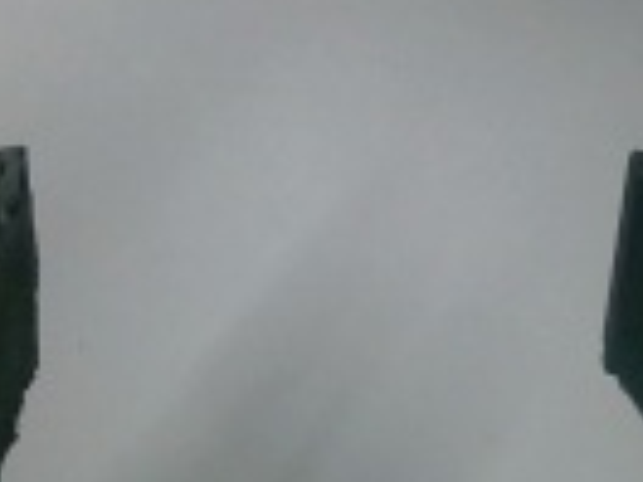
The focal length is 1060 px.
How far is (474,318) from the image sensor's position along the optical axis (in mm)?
194

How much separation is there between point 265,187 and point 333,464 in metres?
0.054

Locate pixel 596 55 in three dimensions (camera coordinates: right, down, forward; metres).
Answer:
(0.060, -0.041, 0.234)

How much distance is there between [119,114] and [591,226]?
94 millimetres

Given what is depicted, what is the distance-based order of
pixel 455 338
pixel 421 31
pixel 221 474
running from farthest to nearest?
pixel 421 31, pixel 455 338, pixel 221 474

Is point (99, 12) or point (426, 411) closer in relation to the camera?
point (426, 411)

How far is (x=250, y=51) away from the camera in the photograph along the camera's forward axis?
0.214 meters

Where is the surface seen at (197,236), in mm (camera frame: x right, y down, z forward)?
(-23, -1, 190)

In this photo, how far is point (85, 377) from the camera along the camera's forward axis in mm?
173

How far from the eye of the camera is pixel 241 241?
0.630ft

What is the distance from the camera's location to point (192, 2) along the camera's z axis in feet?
0.714

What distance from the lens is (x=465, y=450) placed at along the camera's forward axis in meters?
0.182

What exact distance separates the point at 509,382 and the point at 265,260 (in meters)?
0.047

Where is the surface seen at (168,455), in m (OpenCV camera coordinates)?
(-0.025, 0.034, 0.170)

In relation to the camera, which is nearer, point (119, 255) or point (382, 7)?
point (119, 255)

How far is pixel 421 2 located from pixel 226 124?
0.186ft

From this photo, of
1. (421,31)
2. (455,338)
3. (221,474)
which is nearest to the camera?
(221,474)

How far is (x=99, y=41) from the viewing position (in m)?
0.208

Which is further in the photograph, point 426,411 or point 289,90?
point 289,90

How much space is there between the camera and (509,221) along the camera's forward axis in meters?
0.207

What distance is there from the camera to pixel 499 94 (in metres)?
0.223

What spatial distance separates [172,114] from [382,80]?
45 mm

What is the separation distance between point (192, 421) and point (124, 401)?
0.038 feet
